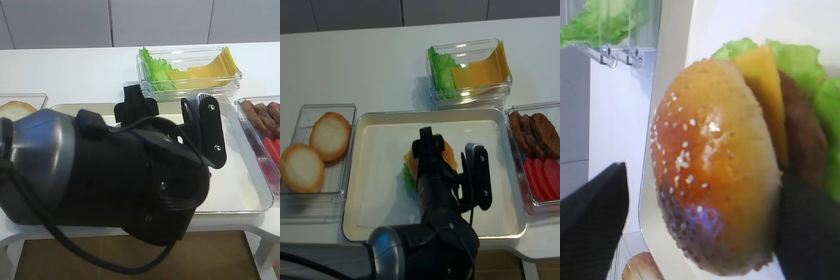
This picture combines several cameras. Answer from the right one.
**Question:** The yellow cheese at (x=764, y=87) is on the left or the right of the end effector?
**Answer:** Right.

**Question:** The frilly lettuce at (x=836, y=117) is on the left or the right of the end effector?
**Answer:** Right.

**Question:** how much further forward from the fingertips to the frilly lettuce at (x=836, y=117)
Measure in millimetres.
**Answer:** 12 mm.

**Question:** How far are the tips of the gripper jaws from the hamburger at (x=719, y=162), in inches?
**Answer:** 1.4 in.

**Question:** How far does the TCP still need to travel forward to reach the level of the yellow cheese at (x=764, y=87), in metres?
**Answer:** 0.006 m.

